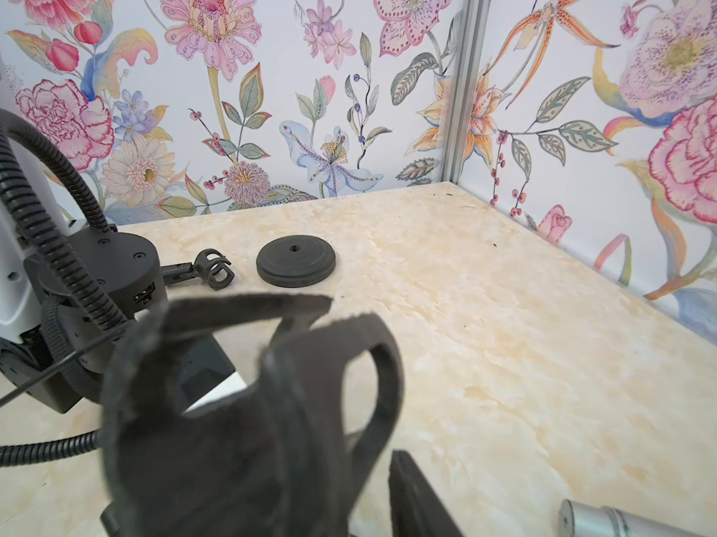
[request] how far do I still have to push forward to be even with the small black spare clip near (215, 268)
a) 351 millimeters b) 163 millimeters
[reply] a)
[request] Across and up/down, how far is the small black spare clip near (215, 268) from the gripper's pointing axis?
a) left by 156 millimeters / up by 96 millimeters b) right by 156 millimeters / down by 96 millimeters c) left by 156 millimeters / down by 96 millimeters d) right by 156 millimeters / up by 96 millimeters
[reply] c)
